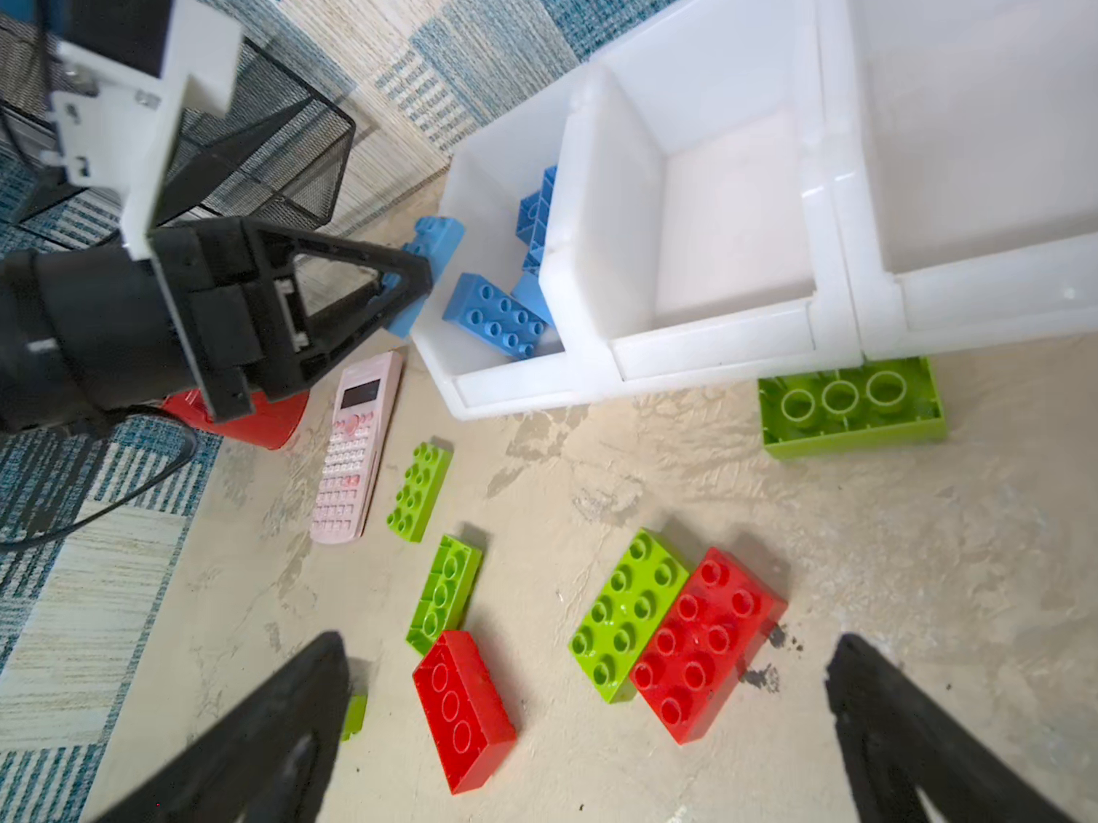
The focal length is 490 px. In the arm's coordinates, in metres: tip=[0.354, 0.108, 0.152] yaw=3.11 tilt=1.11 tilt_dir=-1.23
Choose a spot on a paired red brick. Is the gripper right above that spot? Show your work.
Paired red brick: pixel (708, 642)
Where the gripper would land: (795, 668)
Error right in the image ≈ -0.024 m
Error up in the image ≈ 0.008 m
Image right, in the arm's axes = (cos(yaw), sin(yaw)) = (cos(3.11), sin(3.11)) = (-1.000, 0.032)
Image up, in the arm's axes = (-sin(yaw), cos(yaw)) = (-0.032, -1.000)
Move = error right × image right + error up × image up = -0.024 × (-1.000, 0.032) + 0.008 × (-0.032, -1.000) = (0.024, -0.009) m
Target = tip + move = (0.354, 0.108) + (0.024, -0.009) = (0.378, 0.099) m
Distance to move = √(0.024² + (-0.009)²) = 0.026 m
Lined up (within 0.02 m)? 0.026 ≥ 0.02, so no
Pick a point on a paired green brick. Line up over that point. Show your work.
Paired green brick: pixel (629, 603)
Where the gripper would land: (795, 668)
Error right in the image ≈ -0.062 m
Error up in the image ≈ 0.025 m
Image right, in the arm's axes = (cos(yaw), sin(yaw)) = (cos(3.11), sin(3.11)) = (-1.000, 0.032)
Image up, in the arm's axes = (-sin(yaw), cos(yaw)) = (-0.032, -1.000)
Move = error right × image right + error up × image up = -0.062 × (-1.000, 0.032) + 0.025 × (-0.032, -1.000) = (0.061, -0.027) m
Target = tip + move = (0.354, 0.108) + (0.061, -0.027) = (0.415, 0.081) m
Distance to move = √(0.061² + (-0.027)²) = 0.067 m
Lined up before the move (within 0.02 m)? 0.067 ≥ 0.02, so no
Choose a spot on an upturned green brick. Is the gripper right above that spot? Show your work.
Upturned green brick: pixel (851, 407)
Where the gripper would land: (795, 668)
Error right in the image ≈ 0.045 m
Error up in the image ≈ 0.085 m
Image right, in the arm's axes = (cos(yaw), sin(yaw)) = (cos(3.11), sin(3.11)) = (-1.000, 0.032)
Image up, in the arm's axes = (-sin(yaw), cos(yaw)) = (-0.032, -1.000)
Move = error right × image right + error up × image up = 0.045 × (-1.000, 0.032) + 0.085 × (-0.032, -1.000) = (-0.048, -0.084) m
Target = tip + move = (0.354, 0.108) + (-0.048, -0.084) = (0.306, 0.024) m
Distance to move = √((-0.048)² + (-0.084)²) = 0.097 m
Lined up (within 0.02 m)? 0.097 ≥ 0.02, so no
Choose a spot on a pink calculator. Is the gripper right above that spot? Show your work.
Pink calculator: pixel (356, 456)
Where the gripper would land: (795, 668)
Error right in the image ≈ -0.324 m
Error up in the image ≈ 0.152 m
Image right, in the arm's axes = (cos(yaw), sin(yaw)) = (cos(3.11), sin(3.11)) = (-1.000, 0.032)
Image up, in the arm's axes = (-sin(yaw), cos(yaw)) = (-0.032, -1.000)
Move = error right × image right + error up × image up = -0.324 × (-1.000, 0.032) + 0.152 × (-0.032, -1.000) = (0.319, -0.162) m
Target = tip + move = (0.354, 0.108) + (0.319, -0.162) = (0.673, -0.054) m
Distance to move = √(0.319² + (-0.162)²) = 0.358 m
Lined up (within 0.02 m)? 0.358 ≥ 0.02, so no
